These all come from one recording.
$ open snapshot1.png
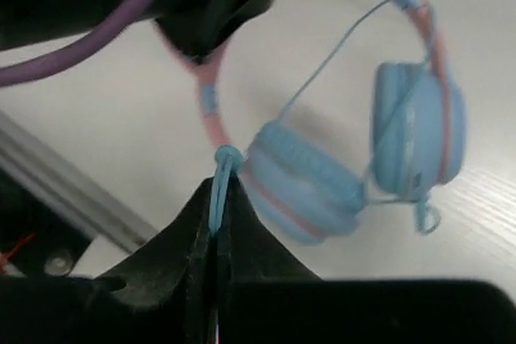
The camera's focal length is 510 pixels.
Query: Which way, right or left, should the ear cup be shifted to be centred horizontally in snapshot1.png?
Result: left
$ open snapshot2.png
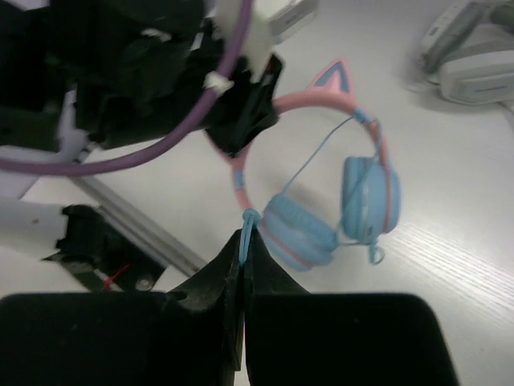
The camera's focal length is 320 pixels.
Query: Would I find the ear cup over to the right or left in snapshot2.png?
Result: right
